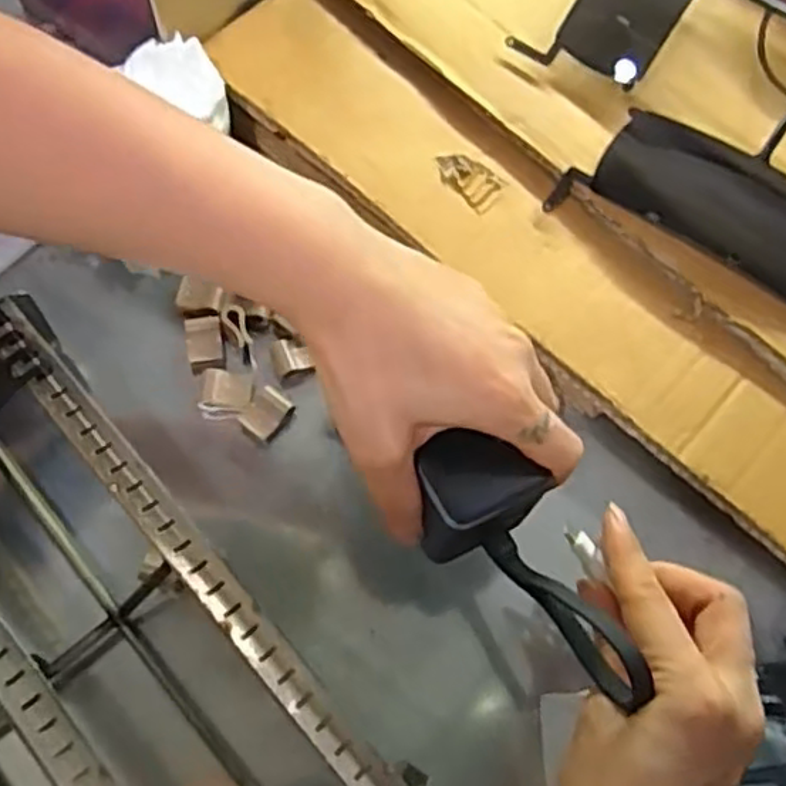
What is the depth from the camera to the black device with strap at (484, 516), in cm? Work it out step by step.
Opposite edges: (419, 487), (650, 671)
Physical size parallel to the image plane ≈ 12.2 cm
Size in pixels = √((650 − 419)² + (671 − 487)²) = 295 px
Focal length ≈ 850 px
Distance = focal length × physical size ÷ size in pixels = 850 × 12.2 ÷ 295 = 35.2 cm
